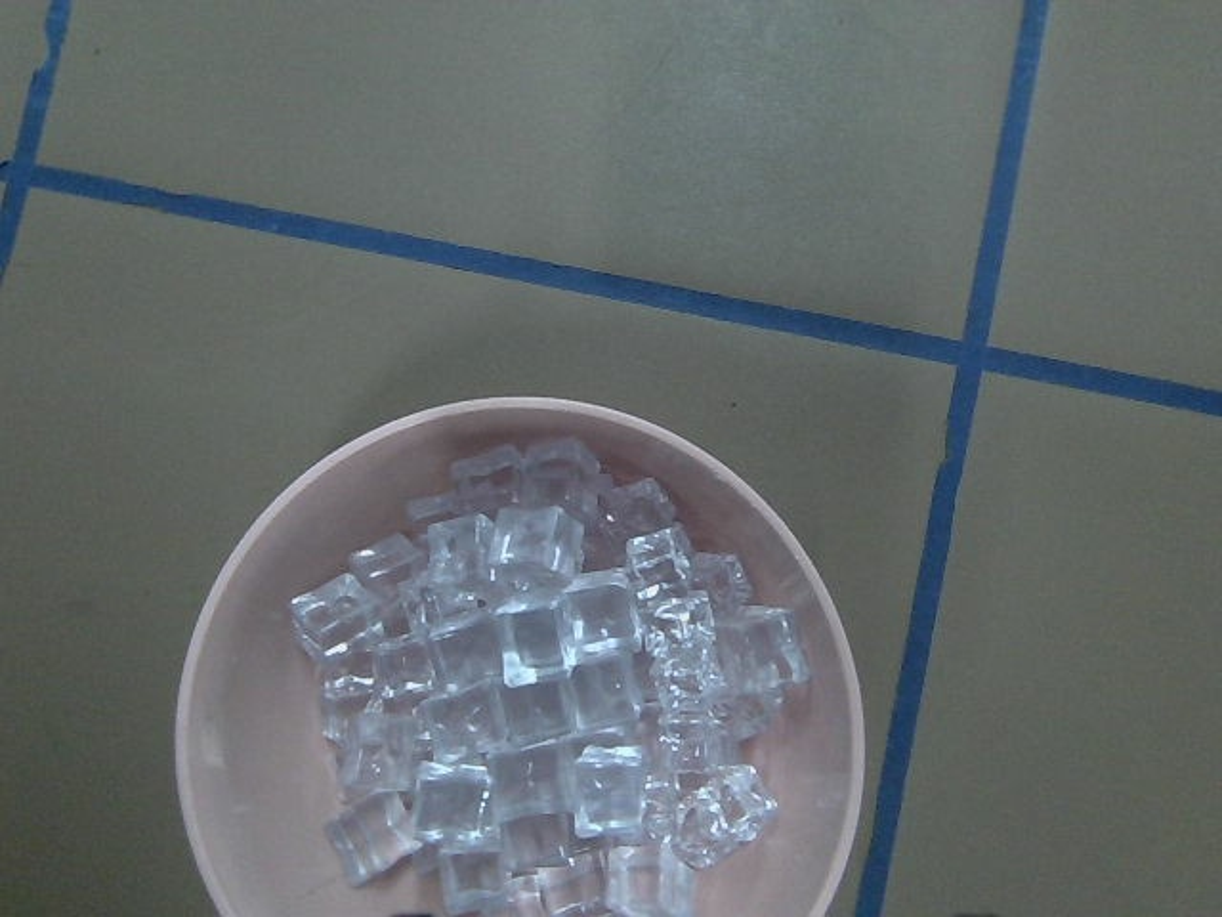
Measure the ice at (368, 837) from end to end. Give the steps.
True size: about 2.8 cm
Edge pixels: (338, 853), (410, 817)
Apparent size = sqrt((410 - 338)^2 + (853 - 817)^2) = 80 px
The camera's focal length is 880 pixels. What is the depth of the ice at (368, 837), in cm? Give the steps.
Depth = focal length * true size / apparent size = 880 * 2.8 / 80 = 30.8 cm
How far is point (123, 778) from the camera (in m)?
0.36
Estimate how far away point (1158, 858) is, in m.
0.34
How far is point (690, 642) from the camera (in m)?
0.30
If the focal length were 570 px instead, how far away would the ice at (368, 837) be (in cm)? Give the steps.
Depth = focal length * true size / apparent size = 570 * 2.8 / 80 = 19.9 cm
